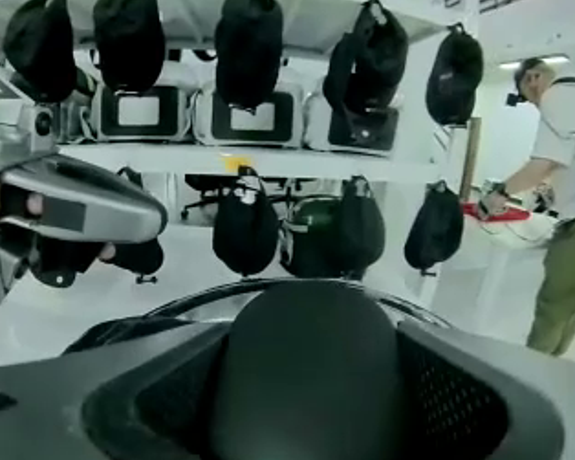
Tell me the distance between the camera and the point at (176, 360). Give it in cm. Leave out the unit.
7.9

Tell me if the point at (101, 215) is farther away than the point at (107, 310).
no

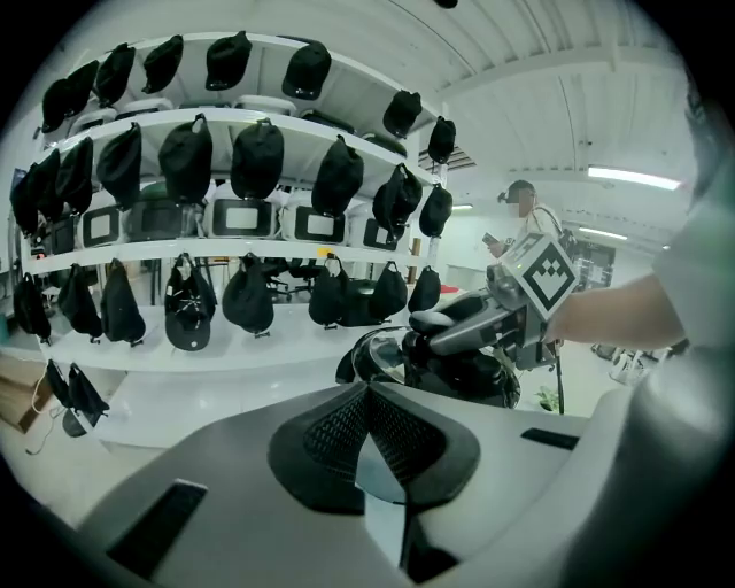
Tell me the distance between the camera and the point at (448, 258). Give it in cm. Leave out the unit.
420.4

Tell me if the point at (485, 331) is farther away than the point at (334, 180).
no

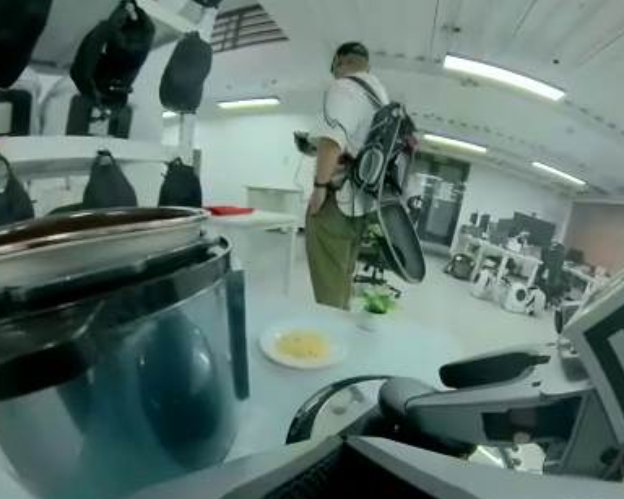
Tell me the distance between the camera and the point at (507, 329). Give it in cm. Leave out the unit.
210.0

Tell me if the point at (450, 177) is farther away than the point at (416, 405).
yes

